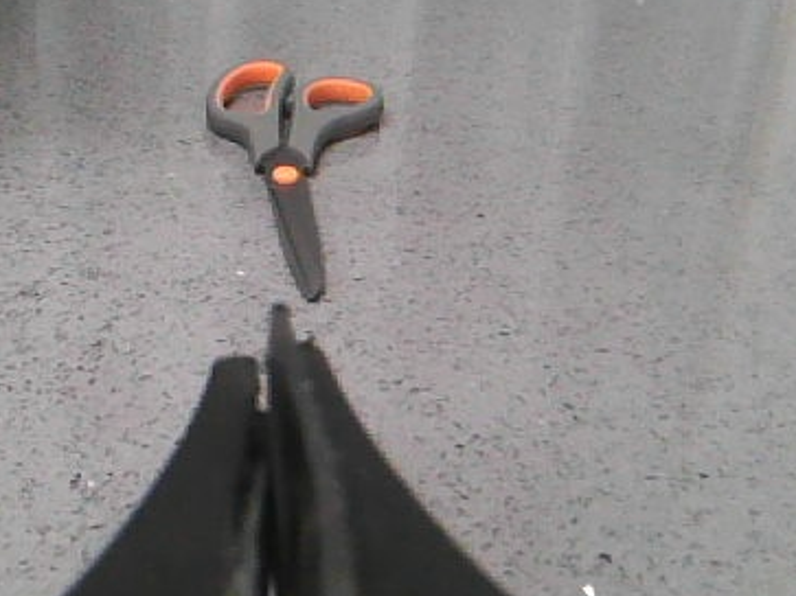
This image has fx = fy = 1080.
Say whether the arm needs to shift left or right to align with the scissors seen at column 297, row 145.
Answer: right
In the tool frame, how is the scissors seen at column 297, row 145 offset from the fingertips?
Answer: right: 0.012 m / down: 0.083 m / forward: 0.306 m
